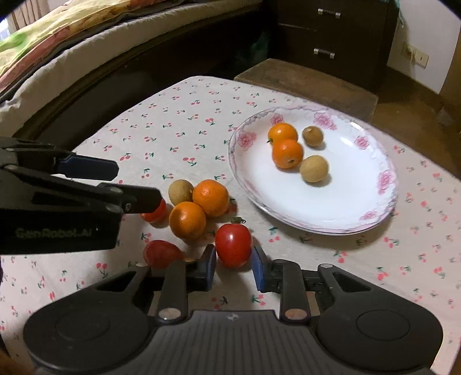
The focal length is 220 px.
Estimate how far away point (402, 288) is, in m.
0.14
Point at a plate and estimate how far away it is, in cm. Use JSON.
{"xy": [357, 194], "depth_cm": 20.0}
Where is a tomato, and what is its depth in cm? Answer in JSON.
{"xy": [232, 240], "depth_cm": 14.9}
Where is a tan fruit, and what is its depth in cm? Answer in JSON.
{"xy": [180, 190], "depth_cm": 19.6}
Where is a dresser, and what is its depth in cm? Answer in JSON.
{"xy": [343, 39], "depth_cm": 60.5}
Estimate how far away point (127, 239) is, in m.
0.19
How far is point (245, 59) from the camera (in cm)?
75.3
